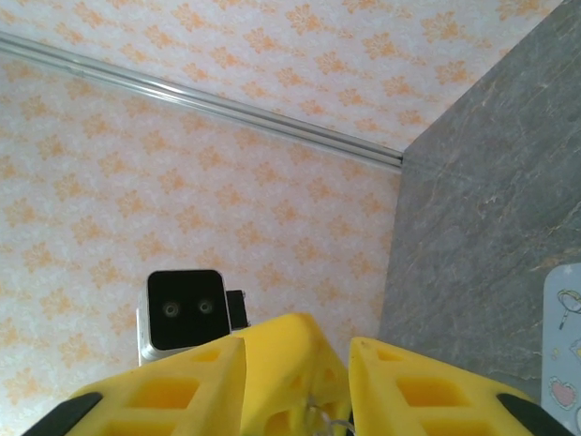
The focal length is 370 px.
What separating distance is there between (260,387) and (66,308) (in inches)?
27.99

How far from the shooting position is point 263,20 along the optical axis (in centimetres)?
56.9

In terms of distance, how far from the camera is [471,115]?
1.802 feet

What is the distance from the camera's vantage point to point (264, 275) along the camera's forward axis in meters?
0.750

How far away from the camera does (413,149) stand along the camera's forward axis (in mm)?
745

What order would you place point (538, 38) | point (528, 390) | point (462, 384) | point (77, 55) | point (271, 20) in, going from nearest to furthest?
point (462, 384), point (528, 390), point (538, 38), point (271, 20), point (77, 55)

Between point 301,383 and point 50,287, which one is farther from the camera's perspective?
point 50,287

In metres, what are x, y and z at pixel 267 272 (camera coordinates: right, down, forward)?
(-0.047, 0.111, 0.753)

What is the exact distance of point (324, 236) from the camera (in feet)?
2.599

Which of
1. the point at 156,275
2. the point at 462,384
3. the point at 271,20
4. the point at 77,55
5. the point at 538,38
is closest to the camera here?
the point at 462,384

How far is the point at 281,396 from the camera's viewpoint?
104 mm

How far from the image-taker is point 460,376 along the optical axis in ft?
0.229

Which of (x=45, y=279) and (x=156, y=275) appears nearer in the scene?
(x=156, y=275)

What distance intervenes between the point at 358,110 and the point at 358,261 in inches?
12.40

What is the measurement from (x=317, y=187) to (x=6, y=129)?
0.646 metres

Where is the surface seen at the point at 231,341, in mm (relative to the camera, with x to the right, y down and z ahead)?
(-14, 29, 87)

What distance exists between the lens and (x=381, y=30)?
0.534m

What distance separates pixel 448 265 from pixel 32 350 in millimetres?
715

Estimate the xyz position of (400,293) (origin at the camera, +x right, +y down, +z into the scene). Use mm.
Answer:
(191, 130, 630)

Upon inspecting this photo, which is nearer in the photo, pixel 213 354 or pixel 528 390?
pixel 213 354

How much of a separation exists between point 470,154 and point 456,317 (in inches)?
9.20

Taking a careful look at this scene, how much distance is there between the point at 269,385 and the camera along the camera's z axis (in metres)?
0.105

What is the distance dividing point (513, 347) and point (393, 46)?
443 millimetres
